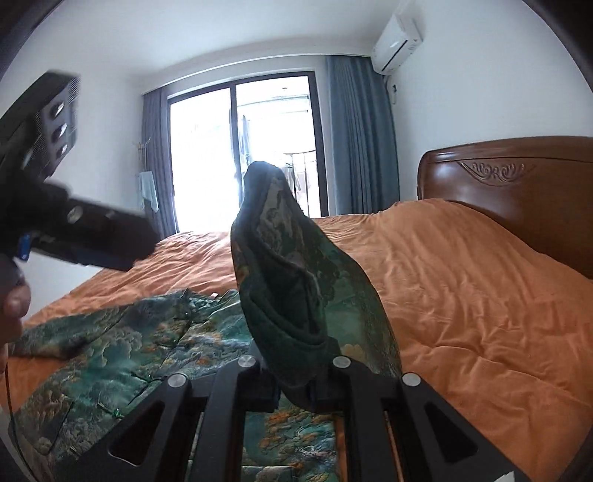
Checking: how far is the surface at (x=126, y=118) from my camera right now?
Depth: 1654 mm.
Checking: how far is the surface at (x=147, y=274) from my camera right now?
Depth: 727 mm.
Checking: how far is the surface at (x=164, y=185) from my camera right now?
Depth: 2246 mm.
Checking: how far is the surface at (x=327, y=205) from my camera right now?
Depth: 2472 mm.
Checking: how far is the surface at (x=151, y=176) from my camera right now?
Depth: 2000 mm.
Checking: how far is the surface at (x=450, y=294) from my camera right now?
Depth: 426 mm.
